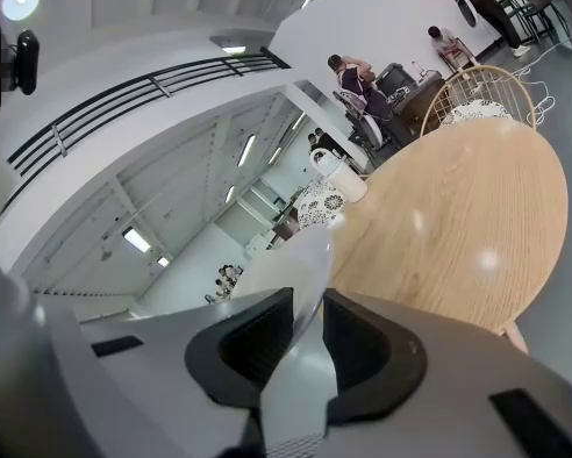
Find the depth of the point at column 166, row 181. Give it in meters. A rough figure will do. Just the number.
2.79
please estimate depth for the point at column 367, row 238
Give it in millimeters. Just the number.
364
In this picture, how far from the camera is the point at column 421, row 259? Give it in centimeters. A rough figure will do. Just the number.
21
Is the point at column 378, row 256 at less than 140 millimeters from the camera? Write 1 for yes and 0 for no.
0
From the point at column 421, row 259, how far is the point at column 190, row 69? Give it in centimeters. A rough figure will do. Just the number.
379
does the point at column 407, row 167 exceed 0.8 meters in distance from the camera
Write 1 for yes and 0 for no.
0
